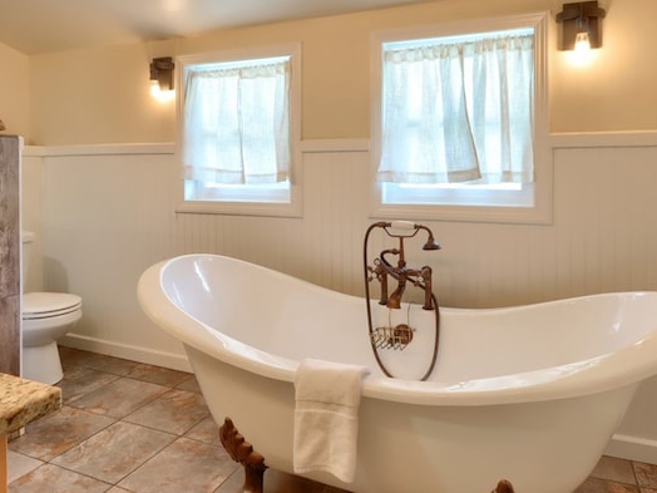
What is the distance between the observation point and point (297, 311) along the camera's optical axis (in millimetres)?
2477

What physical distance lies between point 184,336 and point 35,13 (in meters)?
2.47

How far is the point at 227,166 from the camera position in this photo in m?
2.98

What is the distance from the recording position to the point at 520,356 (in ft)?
6.68

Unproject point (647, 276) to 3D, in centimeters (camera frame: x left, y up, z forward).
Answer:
(-133, -13, 210)

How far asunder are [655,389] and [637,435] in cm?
22

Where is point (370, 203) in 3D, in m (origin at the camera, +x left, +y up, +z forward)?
(-0.21, 0.21, 2.60)

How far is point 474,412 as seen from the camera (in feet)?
4.47

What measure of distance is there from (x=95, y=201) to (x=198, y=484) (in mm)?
2132

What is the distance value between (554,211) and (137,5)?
7.83ft

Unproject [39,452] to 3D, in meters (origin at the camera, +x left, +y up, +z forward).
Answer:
(1.23, -0.88, 2.23)

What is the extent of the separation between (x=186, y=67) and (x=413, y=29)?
137 cm

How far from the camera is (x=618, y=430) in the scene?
2.17 meters

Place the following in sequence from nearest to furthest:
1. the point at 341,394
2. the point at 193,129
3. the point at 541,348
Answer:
the point at 341,394 < the point at 541,348 < the point at 193,129

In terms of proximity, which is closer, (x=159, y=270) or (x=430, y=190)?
(x=159, y=270)

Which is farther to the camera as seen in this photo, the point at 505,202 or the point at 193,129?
the point at 193,129

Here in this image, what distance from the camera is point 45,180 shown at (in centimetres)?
362

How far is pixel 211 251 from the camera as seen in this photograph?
307cm

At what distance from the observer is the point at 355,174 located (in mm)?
2633

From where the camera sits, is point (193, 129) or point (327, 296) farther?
point (193, 129)

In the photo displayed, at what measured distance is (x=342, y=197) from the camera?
2.68m

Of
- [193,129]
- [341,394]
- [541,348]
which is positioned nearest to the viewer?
[341,394]

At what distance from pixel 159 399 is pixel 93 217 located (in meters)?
1.37
